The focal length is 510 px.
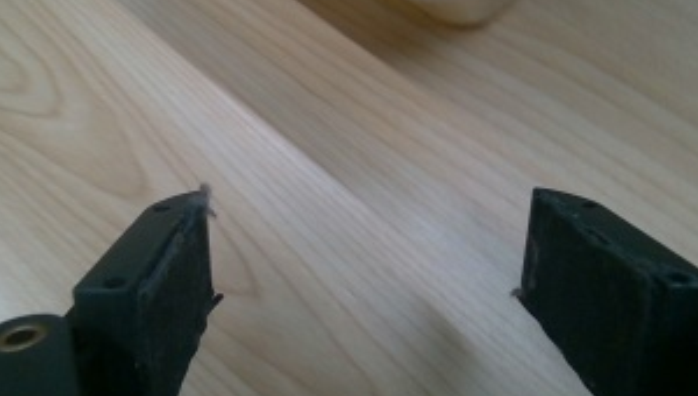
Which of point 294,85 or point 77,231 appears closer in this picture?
point 77,231

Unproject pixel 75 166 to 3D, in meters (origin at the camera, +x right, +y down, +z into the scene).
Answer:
(-0.072, -0.008, 0.130)

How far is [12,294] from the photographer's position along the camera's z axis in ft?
0.374

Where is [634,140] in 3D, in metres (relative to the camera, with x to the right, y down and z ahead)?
(0.087, -0.018, 0.158)

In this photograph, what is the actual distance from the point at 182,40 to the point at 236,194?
5.6 centimetres

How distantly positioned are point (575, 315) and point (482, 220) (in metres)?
0.056

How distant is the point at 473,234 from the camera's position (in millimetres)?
137

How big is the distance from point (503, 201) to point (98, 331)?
4.35 inches

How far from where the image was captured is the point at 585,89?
16.5 centimetres

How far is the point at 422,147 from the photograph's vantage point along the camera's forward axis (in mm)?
147

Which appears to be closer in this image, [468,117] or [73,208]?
[73,208]

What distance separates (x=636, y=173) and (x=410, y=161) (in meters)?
0.068

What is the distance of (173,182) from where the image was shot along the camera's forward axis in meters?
0.132

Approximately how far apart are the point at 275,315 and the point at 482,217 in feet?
0.201

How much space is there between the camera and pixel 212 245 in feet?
0.414

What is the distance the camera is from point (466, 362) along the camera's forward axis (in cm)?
12.2

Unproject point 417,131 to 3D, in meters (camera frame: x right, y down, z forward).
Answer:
(0.020, -0.020, 0.149)

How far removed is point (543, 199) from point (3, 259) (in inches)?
4.78

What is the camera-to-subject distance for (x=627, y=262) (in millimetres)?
73

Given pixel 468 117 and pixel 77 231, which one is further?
pixel 468 117

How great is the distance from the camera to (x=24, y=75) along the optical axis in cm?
14.0
